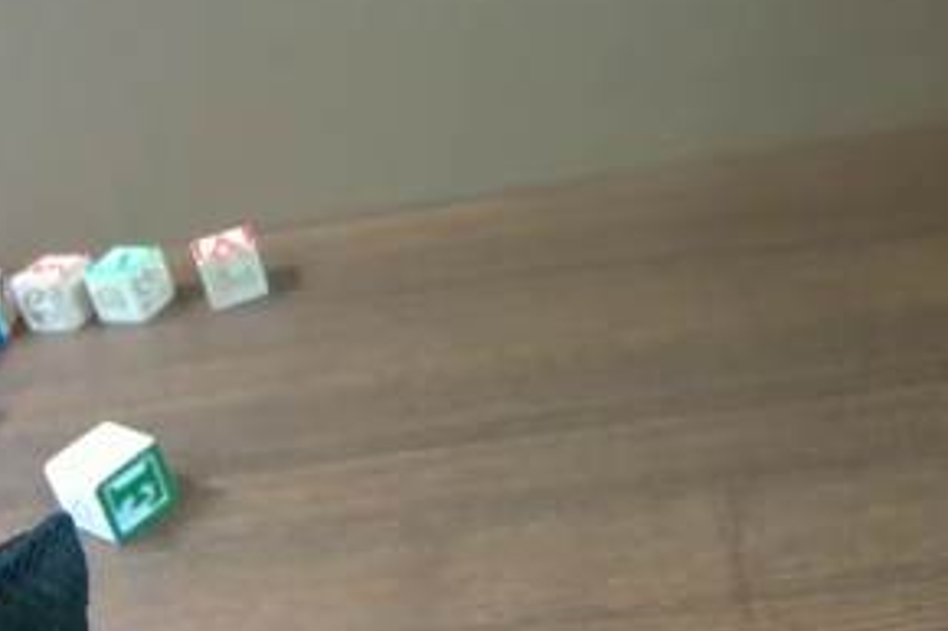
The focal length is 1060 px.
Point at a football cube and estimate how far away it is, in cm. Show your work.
Pixel: (109, 475)
Edges: (82, 436), (142, 526)
Span in pixels = sqrt((142 - 82)^2 + (526 - 436)^2) = 108 px
Actual span ≈ 4.2 cm
Distance = focal length * actual span / span in pixels = 1060 * 4.2 / 108 = 41.2 cm
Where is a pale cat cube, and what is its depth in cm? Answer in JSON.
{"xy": [227, 253], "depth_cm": 55.0}
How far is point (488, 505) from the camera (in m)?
0.39
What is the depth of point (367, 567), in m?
0.37
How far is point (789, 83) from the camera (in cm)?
64.1
